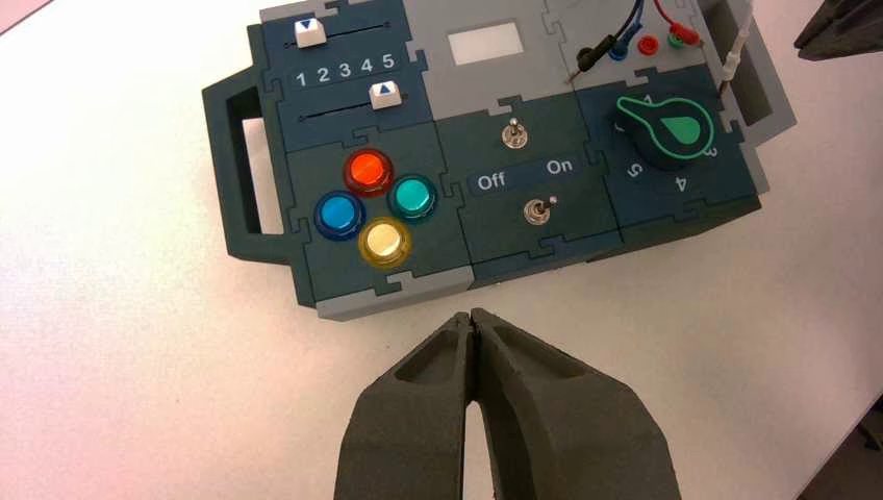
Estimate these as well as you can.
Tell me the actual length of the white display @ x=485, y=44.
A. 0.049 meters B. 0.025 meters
A
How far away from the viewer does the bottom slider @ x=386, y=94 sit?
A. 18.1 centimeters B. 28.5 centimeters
B
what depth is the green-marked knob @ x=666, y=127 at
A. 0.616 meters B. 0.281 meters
B
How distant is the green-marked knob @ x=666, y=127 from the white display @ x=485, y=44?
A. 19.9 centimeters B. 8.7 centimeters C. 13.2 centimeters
C
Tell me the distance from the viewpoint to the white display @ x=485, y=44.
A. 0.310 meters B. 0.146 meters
A
